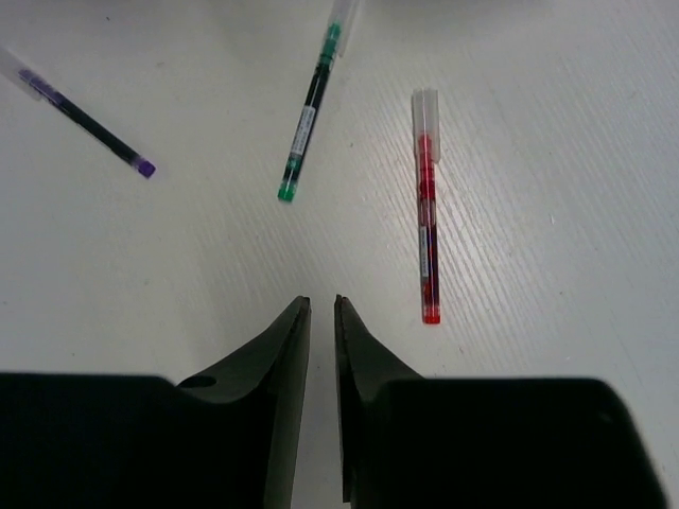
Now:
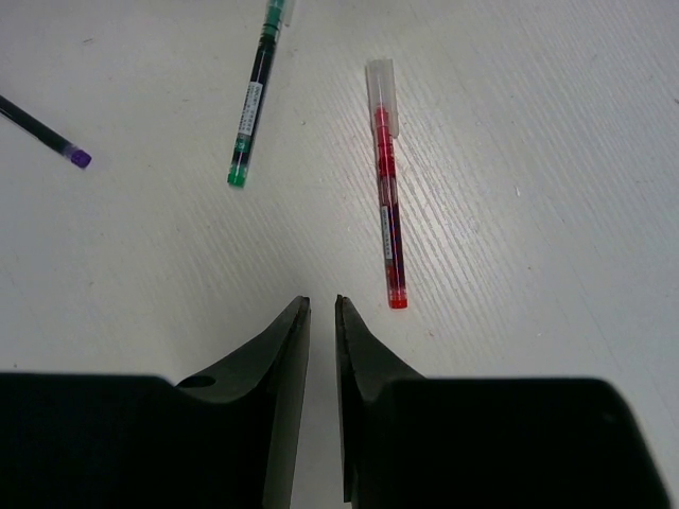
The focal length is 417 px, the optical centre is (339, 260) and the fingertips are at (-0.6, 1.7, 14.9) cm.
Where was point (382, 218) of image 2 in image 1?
[420, 237]
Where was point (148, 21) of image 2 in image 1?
[215, 48]
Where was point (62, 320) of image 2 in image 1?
[118, 315]
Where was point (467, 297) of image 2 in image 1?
[498, 317]
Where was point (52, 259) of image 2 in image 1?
[113, 258]
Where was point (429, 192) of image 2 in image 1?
[466, 215]
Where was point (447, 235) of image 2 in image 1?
[481, 257]
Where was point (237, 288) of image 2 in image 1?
[279, 296]
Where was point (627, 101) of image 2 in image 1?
[664, 137]
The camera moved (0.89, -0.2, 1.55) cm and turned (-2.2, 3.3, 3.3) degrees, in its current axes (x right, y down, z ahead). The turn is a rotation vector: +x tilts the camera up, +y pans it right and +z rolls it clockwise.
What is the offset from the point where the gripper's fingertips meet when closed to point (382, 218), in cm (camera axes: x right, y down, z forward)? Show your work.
Same point in image 1: (420, 237)
Lens distortion: small
With the camera's turn undone = (420, 237) rotated by (2.2, -3.3, -3.3) degrees = (394, 217)
Parallax in x = 394 − 382 = 12 px
Pixels from centre = 394 − 339 = 55 px
Depth = (focal length × move right − pixels from centre × move ahead) ÷ parallax = (417 × 0.89 − 55 × 1.55) ÷ 12 = (371.13 − 85.25) ÷ 12 = 285.88 ÷ 12 = 23.8 cm
Right of the camera = (x − centre x) × depth ÷ focal length = (382 − 339) × 23.8 ÷ 417 = 2.5 cm
Down from the camera = (y − centre y) × depth ÷ focal length = (218 − 260) × 23.8 ÷ 417 = -2.4 cm
Offset = (right, down, depth) − fingertips = (2.5, -2.4, 23.8) − (-0.6, 1.7, 14.9) = (3.1, -4.1, 8.9) cm
Between the fingers? no
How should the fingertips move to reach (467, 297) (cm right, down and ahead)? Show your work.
Same point in image 1: (498, 317)
Lens distortion: small
With the camera's turn undone = (498, 317) rotated by (2.2, -3.3, -3.3) degrees = (473, 291)
Parallax in x = 473 − 467 = 6 px, too small to triangulate
Depth ≈ 23.9 cm
Right of the camera = (x − centre x) × depth ÷ focal length = (467 − 339) × 23.9 ÷ 417 = 7.3 cm
Down from the camera = (y − centre y) × depth ÷ focal length = (297 − 260) × 23.9 ÷ 417 = 2.1 cm
Offset = (right, down, depth) − fingertips = (7.3, 2.1, 23.9) − (-0.6, 1.7, 14.9) = (7.9, 0.4, 9.0) cm
Between the fingers? no
